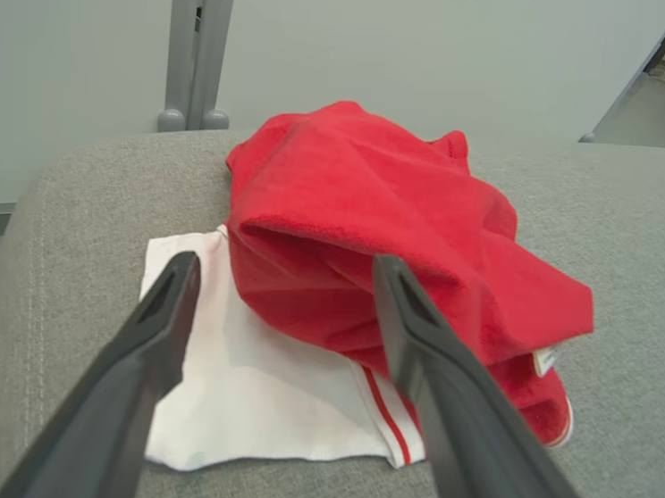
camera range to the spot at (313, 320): 0.18 m
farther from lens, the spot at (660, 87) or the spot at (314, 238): the spot at (660, 87)
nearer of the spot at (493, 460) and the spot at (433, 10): the spot at (493, 460)
